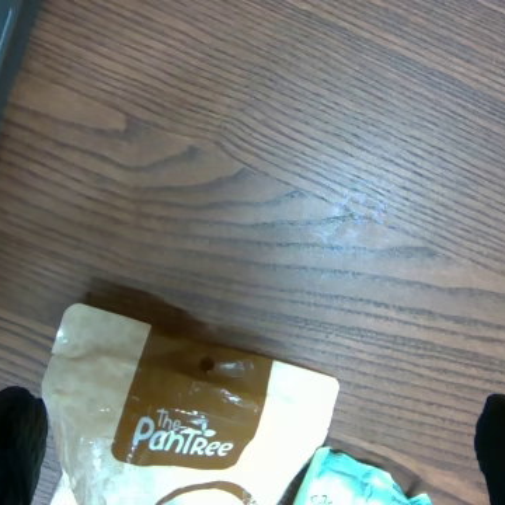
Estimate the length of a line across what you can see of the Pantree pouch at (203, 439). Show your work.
Real size: about 14.3 cm
Endpoints: (42, 393), (301, 468)
Size in pixels = sqrt((301 - 42)^2 + (468 - 393)^2) = 270 px
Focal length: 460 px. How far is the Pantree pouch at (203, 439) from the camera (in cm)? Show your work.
Depth = focal length * real size / size in pixels = 460 * 14.3 / 270 = 24.4 cm
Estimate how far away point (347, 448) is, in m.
0.27
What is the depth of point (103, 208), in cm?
24.6
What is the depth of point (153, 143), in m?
0.24
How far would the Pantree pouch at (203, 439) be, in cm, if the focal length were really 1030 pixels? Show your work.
Depth = focal length * real size / size in pixels = 1030 * 14.3 / 270 = 54.6 cm
